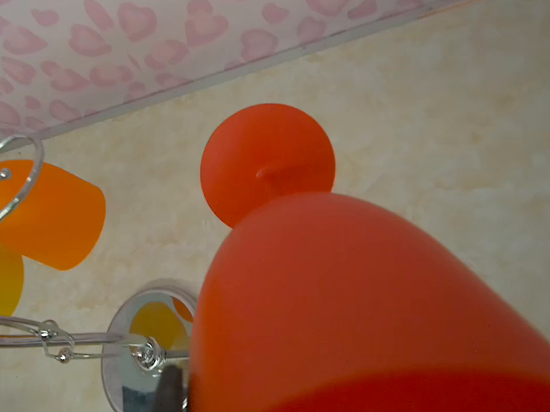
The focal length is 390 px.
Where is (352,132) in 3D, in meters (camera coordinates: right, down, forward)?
(0.088, -0.086, 0.504)

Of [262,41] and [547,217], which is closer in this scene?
[547,217]

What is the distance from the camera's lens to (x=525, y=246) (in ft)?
1.39

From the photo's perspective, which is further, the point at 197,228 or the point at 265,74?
the point at 265,74

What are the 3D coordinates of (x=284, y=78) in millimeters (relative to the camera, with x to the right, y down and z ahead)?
(9, -171, 560)

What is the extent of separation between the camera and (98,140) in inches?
24.34

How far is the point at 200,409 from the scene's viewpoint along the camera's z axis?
0.08 meters

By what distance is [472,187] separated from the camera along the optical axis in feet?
1.48

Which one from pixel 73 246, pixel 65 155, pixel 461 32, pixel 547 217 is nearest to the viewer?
pixel 73 246

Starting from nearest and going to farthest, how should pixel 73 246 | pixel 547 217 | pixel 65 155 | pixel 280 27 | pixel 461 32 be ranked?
pixel 73 246, pixel 547 217, pixel 461 32, pixel 280 27, pixel 65 155

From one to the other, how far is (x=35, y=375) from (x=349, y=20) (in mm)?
633

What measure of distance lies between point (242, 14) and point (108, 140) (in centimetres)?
29.0

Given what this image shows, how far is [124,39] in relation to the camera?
21.17 inches

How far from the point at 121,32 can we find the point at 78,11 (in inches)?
2.58

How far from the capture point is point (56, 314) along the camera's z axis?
1.704 ft

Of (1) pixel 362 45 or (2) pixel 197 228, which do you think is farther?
(1) pixel 362 45

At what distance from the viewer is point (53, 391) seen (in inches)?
18.90

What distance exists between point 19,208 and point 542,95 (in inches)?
20.20

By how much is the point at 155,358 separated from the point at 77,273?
7.58 inches

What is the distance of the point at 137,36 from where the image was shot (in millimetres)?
536

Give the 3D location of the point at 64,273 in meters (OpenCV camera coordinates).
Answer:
(-0.312, 0.096, 0.540)

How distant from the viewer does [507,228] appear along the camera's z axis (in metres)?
0.43

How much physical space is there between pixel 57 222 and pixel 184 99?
35.2 centimetres
